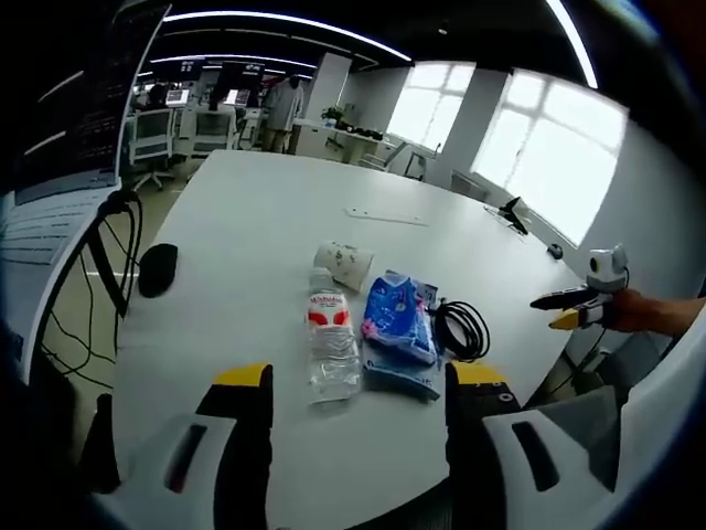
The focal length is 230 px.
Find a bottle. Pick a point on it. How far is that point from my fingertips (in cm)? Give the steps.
Where the fingertips would meet: pixel (355, 354), depth ≈ 12.4 cm
Bottle: pixel (334, 358), depth ≈ 22.9 cm
Forward = object depth - fingertip depth = 22.9 - 12.4 = 10.5 cm
Right of the fingertips ≈ -2.4 cm
Down from the fingertips ≈ 4.8 cm
Distance = √(forward² + right² + down²) = √(10.5² + (-2.4)² + 4.8²) = 11.8 cm
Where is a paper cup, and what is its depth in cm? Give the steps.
Location: (349, 264)
Edges: (318, 249), (367, 272)
Apparent size = √((367 - 318)² + (272 - 249)²) = 54 px
Real size ≈ 8.3 cm
Distance = focal length × real size / apparent size = 230 × 8.3 / 54 = 35.4 cm
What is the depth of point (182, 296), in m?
0.250
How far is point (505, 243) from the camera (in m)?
0.944
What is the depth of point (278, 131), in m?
2.360
